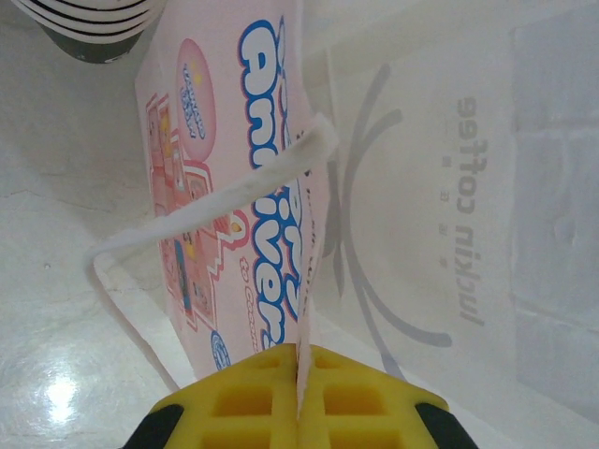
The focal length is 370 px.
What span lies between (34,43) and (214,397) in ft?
1.026

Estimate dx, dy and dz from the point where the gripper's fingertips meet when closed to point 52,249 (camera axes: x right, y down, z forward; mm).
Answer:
(-192, -16, 196)

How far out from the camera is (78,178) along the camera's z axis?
29.0 centimetres

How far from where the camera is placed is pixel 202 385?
6.9 cm

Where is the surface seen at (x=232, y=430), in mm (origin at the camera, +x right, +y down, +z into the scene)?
(-10, 32, 58)

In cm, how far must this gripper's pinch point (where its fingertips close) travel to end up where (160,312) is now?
27.4

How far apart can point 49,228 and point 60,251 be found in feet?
0.064

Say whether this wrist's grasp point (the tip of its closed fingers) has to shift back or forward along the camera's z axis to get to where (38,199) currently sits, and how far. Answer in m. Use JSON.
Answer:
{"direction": "forward", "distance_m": 0.188}

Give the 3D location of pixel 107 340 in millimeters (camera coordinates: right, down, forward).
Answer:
(-162, 100, 316)

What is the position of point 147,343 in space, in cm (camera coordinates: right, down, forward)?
(-13.3, 10.7, 33.2)

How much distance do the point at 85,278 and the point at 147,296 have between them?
5.2cm

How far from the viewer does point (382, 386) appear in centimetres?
6.9

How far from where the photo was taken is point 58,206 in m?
0.287

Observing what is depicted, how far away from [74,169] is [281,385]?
28.8 centimetres

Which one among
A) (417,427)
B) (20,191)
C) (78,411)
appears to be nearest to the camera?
(417,427)

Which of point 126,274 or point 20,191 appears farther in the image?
point 126,274

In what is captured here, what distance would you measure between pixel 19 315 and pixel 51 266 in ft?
0.147

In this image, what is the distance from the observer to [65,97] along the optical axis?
27.9 cm

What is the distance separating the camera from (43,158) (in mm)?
278

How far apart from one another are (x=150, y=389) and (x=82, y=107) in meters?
0.253

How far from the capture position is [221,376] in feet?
0.238

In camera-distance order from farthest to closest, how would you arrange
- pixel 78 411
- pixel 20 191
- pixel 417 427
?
pixel 78 411, pixel 20 191, pixel 417 427

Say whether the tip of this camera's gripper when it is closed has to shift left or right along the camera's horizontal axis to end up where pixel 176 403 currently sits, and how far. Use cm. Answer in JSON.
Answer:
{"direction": "left", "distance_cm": 2.1}

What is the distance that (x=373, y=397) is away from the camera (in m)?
0.069

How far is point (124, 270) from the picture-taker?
0.315 metres

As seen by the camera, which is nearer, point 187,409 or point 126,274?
point 187,409

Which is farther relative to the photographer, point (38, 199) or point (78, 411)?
point (78, 411)
